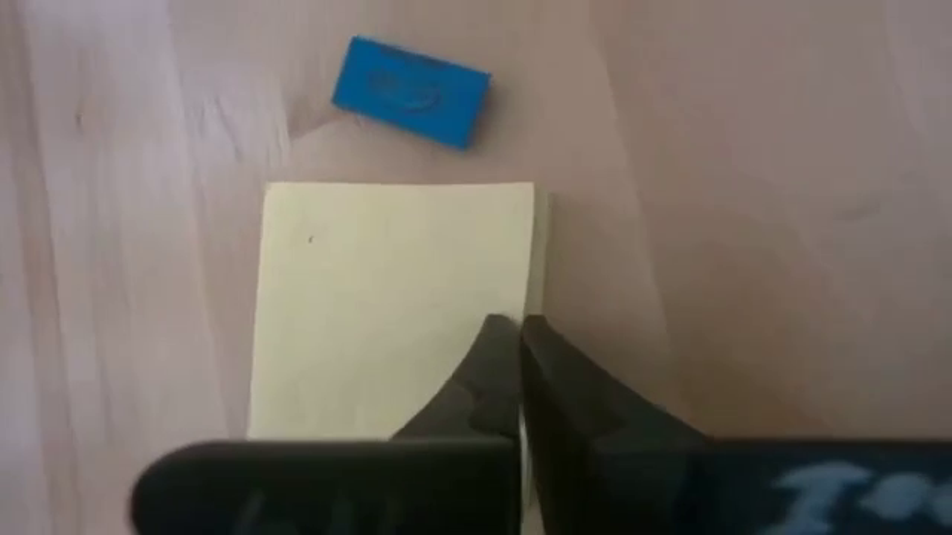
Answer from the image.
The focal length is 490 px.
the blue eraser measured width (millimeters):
16
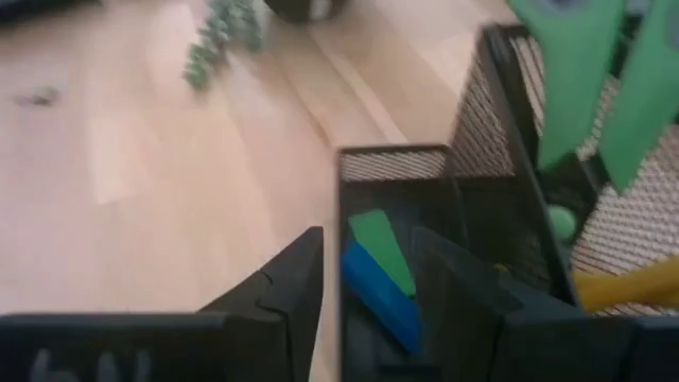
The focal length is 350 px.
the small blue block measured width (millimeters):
15
